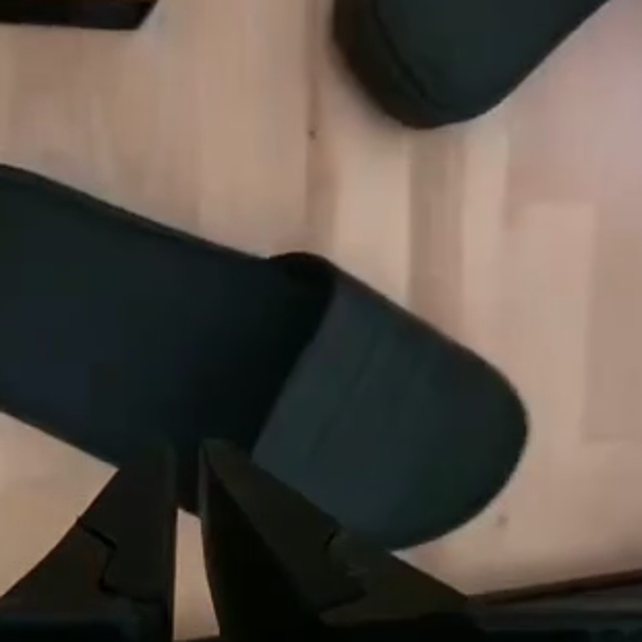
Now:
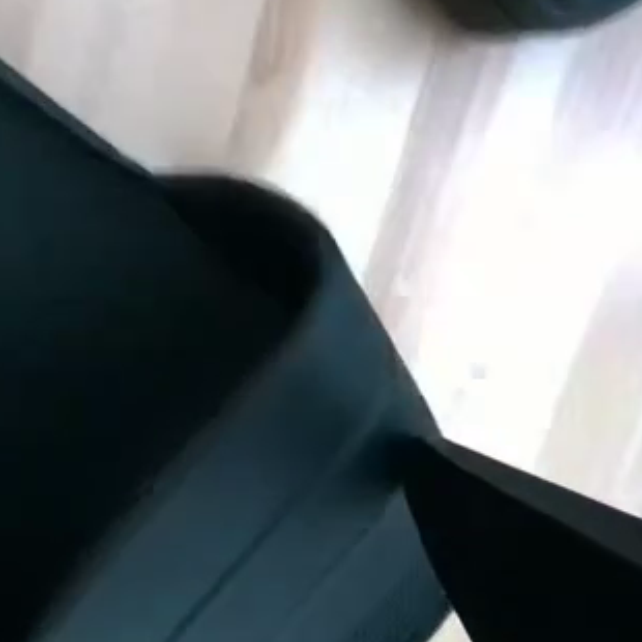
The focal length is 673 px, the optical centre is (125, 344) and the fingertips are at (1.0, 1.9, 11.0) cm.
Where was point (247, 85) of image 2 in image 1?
[308, 194]
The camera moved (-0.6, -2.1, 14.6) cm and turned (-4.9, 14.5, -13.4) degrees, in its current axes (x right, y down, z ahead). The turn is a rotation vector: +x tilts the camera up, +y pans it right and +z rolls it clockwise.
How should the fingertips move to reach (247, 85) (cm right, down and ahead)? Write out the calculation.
Match in image 1: (308, 194)
Lens distortion: small
Corrected for the turn = (308, 194) rotated by (4.9, -14.5, 13.4) degrees = (172, 167)
Parallax in y = 167 - 85 = 82 px
Pixels from centre = 167 - 344 = -177 px
Depth = (focal length * move down - pixels from centre * move ahead) / parallax = (673 * (-2.1) - (-177) * 14.6) / 82 = (-1413.3 - (-2584.2)) / 82 = 1170.9 / 82 = 14.3 cm
Right of the camera = (x - centre x) * depth / focal length = (247 - 125) * 14.3 / 673 = 2.6 cm
Down from the camera = (y - centre y) * depth / focal length = (85 - 344) * 14.3 / 673 = -5.5 cm
Offset = (right, down, depth) - fingertips = (2.6, -5.5, 14.3) - (1.0, 1.9, 11.0) = (1.6, -7.4, 3.3) cm
Between the fingers? no
